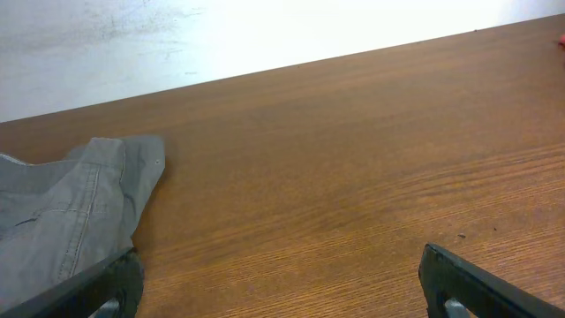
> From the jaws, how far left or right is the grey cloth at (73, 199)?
Best guess: 201 mm to the left.
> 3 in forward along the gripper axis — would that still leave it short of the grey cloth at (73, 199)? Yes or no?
yes
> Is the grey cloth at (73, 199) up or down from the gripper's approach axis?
Move down.
